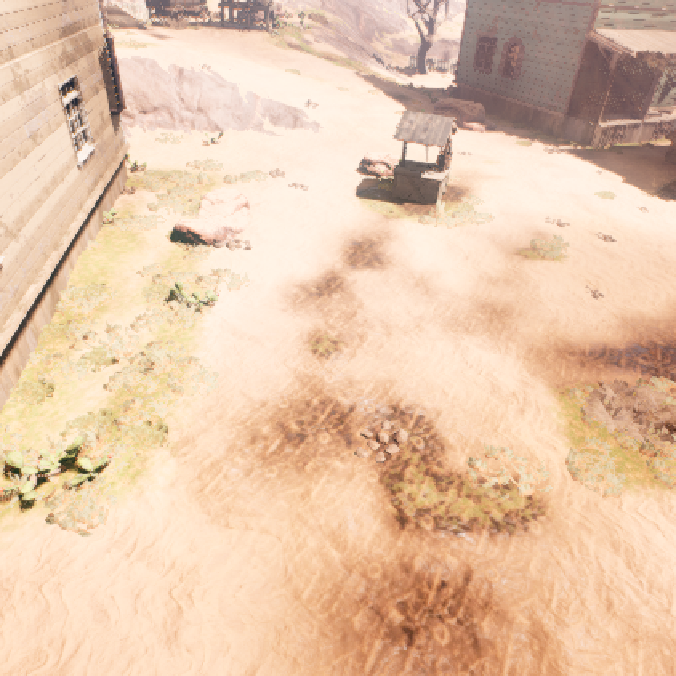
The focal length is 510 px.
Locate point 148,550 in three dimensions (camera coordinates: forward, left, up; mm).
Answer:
(5981, 2215, -2502)

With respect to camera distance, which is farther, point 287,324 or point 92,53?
point 92,53

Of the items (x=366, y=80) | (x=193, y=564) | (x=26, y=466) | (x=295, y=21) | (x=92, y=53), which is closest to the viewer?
(x=193, y=564)

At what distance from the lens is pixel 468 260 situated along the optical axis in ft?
41.7

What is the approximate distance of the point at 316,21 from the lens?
1455 inches

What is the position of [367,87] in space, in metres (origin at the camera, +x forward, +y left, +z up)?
(27.44, -1.61, 13.01)

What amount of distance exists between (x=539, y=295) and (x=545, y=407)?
379 centimetres

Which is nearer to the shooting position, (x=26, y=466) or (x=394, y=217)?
(x=26, y=466)

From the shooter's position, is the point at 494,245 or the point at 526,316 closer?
the point at 526,316

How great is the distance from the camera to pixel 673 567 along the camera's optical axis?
5973mm

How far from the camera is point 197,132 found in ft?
66.6

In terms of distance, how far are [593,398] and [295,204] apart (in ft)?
33.3

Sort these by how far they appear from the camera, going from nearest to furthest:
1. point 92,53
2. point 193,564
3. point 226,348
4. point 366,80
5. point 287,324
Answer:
point 193,564
point 226,348
point 287,324
point 92,53
point 366,80

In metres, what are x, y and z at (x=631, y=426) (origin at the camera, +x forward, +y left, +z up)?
(7.44, -4.41, -1.34)

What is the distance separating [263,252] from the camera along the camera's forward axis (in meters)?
12.6

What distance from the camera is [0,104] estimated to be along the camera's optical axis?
27.2 ft

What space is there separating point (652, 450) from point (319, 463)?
197 inches

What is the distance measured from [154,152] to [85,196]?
7.50 metres

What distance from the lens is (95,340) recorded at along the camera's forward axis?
9271 millimetres

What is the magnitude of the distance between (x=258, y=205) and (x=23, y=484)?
1033 cm

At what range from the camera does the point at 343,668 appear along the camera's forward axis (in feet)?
16.3

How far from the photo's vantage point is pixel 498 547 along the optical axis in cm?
617

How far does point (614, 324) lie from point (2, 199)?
36.8 feet
